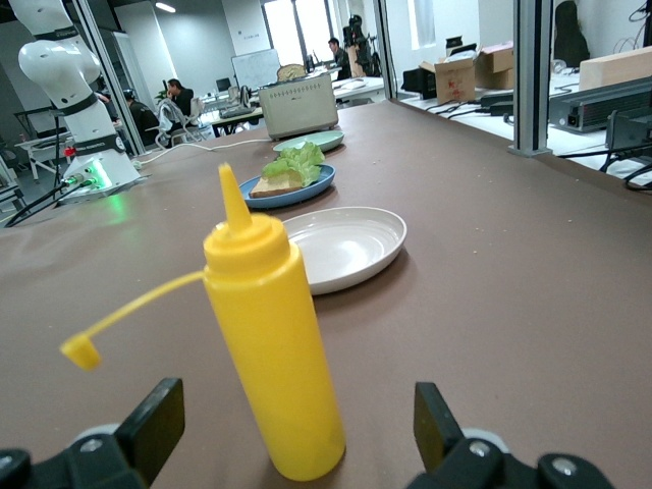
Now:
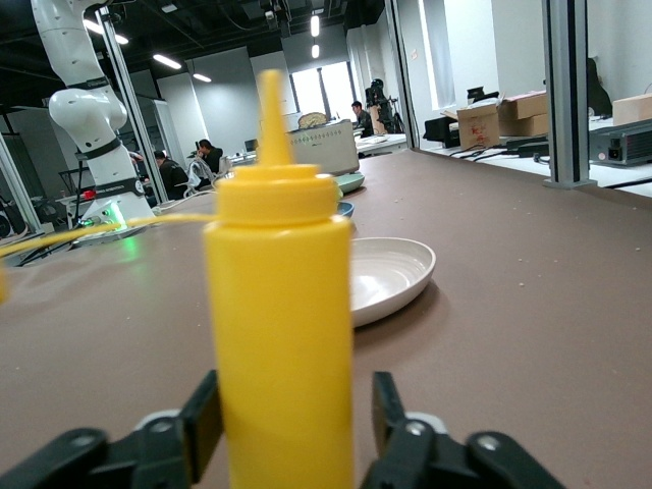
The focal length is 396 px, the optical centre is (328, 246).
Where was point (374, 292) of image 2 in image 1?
[355, 258]
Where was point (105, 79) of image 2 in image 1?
[74, 29]
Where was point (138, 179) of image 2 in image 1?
[117, 135]
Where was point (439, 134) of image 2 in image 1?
[417, 85]
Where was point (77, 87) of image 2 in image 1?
[46, 37]
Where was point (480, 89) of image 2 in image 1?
[458, 38]
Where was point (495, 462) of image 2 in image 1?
on the gripper
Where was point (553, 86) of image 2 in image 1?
[519, 60]
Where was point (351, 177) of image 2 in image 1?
[331, 135]
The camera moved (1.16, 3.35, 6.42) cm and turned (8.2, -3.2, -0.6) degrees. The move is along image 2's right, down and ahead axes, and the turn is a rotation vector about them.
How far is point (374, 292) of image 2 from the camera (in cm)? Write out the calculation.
Same point in image 1: (355, 258)
Lens distortion: small
With the camera's turn undone = (355, 258) rotated by (-8.2, 3.2, 0.6) degrees = (378, 316)
Parallax in y = 316 − 292 = 24 px
Pixels from centre = 316 − 246 = 70 px
Depth = (focal length × move down − pixels from centre × move ahead) ÷ parallax = (396 × 3.35 − 70 × 6.42) ÷ 24 = (1326.6 − 449.4) ÷ 24 = 877.2 ÷ 24 = 36.6 cm
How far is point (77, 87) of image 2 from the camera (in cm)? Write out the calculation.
Same point in image 1: (46, 37)
Lens distortion: small
With the camera's turn undone = (46, 37) rotated by (-8.2, 3.2, 0.6) degrees = (95, 108)
Parallax in y = 108 − 87 = 21 px
Pixels from centre = 108 − 246 = -138 px
Depth = (focal length × move down − pixels from centre × move ahead) ÷ parallax = (396 × 3.35 − (-138) × 6.42) ÷ 21 = (1326.6 − (-885.96)) ÷ 21 = 2212.56 ÷ 21 = 105.4 cm
